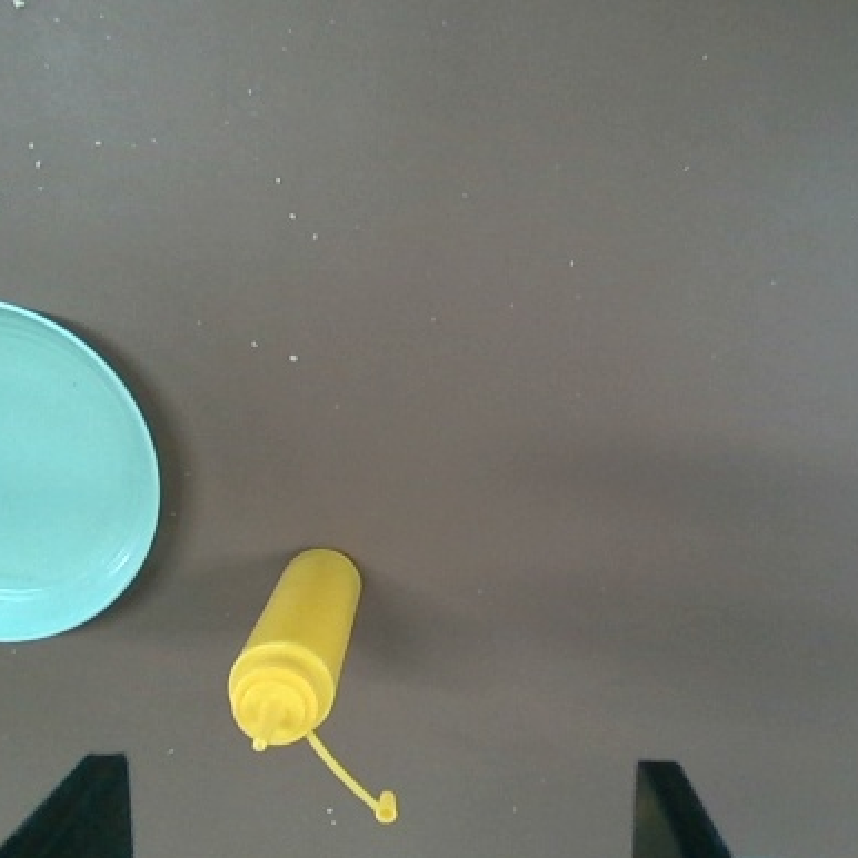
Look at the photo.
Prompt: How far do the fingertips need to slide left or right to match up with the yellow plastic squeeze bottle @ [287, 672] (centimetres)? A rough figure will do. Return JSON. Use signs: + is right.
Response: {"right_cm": -6}

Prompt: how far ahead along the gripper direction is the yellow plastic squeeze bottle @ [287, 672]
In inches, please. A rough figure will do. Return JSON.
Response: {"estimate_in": 8}

